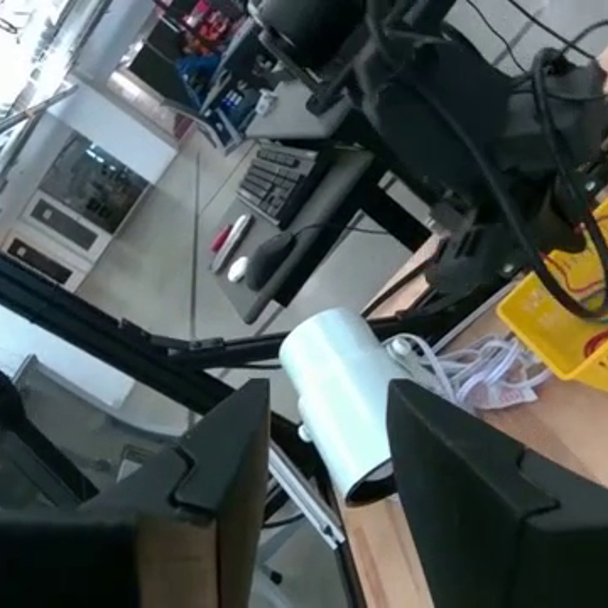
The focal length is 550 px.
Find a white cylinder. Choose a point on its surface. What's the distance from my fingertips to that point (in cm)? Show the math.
Where the fingertips would meet: at (330, 399), depth ≈ 10.9 cm
White cylinder: at (338, 365), depth ≈ 47.1 cm
Ahead = object depth − fingertip depth = 47.1 − 10.9 = 36.2 cm
Right of the fingertips ≈ 4.2 cm
Down from the fingertips ≈ 3.3 cm
Distance = √(ahead² + right² + down²) = √(36.2² + 4.2² + 3.3²) = 36.6 cm
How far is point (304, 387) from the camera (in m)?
0.488
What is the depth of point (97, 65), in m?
4.662
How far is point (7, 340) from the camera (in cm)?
393.7
